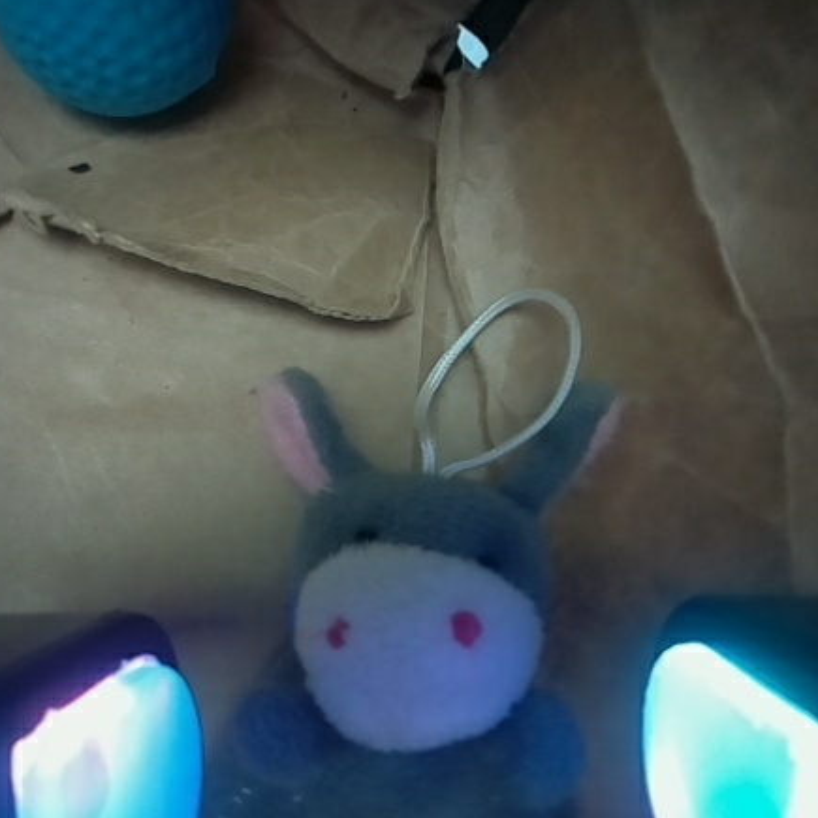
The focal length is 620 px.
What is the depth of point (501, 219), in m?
0.118
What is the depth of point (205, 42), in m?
0.099
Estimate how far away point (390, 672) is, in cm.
7.1
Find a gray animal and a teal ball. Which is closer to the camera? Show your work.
Gray animal: at (403, 634), depth: about 7.1 cm
Teal ball: at (108, 42), depth: about 9.1 cm
Compare the depths: 7.1 < 9.1
Closer to the camera: gray animal
